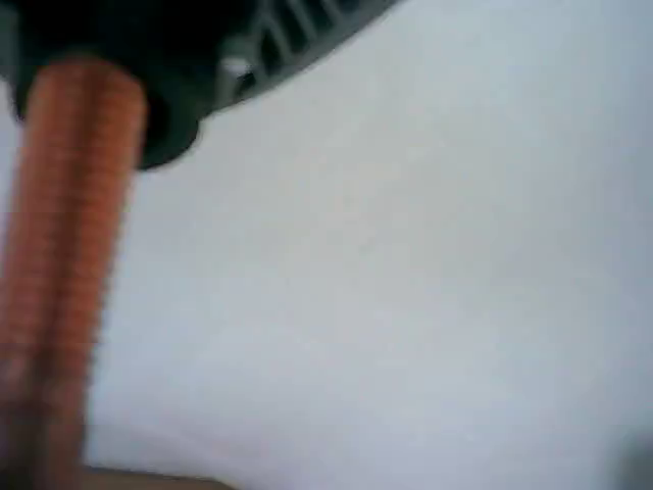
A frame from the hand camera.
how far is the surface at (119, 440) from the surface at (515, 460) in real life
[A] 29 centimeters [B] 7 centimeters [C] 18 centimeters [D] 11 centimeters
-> C
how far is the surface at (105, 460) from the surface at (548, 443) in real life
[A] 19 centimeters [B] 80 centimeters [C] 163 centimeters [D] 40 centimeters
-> A
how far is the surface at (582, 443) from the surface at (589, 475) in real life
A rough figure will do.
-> 1 centimeter.
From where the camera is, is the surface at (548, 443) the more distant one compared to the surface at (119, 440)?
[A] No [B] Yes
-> A
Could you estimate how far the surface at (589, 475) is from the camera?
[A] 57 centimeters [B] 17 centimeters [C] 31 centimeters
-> B
